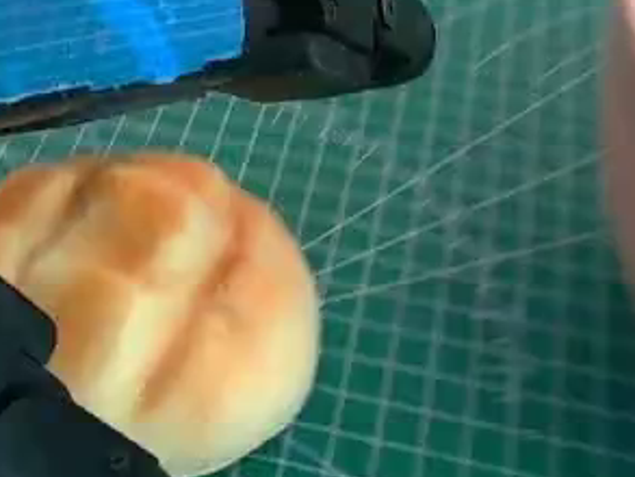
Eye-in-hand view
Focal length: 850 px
Prompt: What's the range from the camera to the point at (222, 107)? Answer in centimeters.
Response: I'd say 24.5 cm.

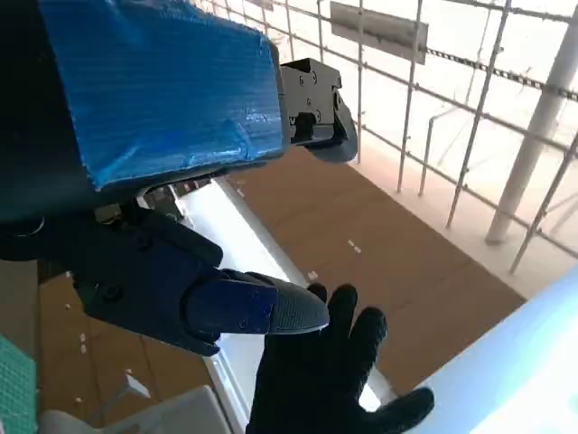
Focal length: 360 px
Prompt: What's the range from the camera to the point at (507, 206)? Answer in centimeters.
Response: I'd say 236.9 cm.

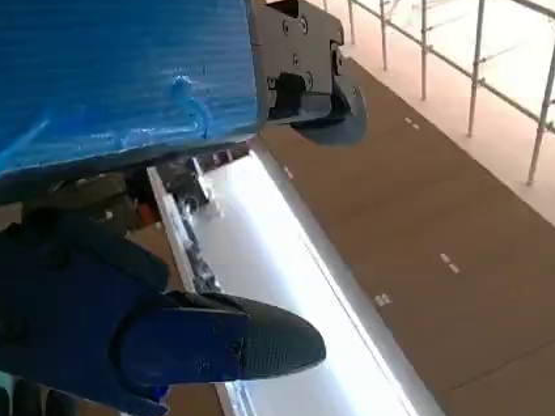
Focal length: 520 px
Prompt: What's the range from the camera to the point at (231, 249)? Answer in centimeters.
Response: I'd say 285.3 cm.

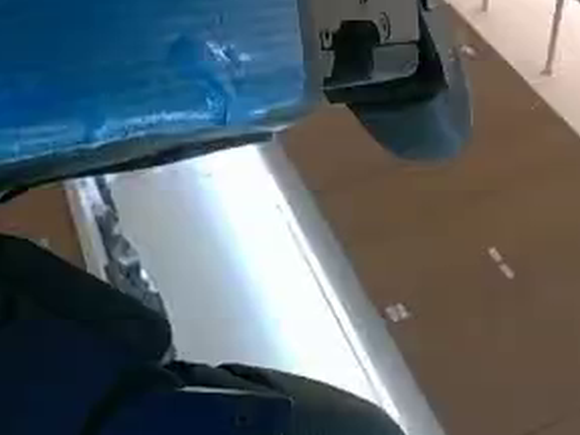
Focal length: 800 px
Prompt: What's the range from the camera to the point at (425, 411)? Answer in centimeters.
Response: I'd say 202.6 cm.

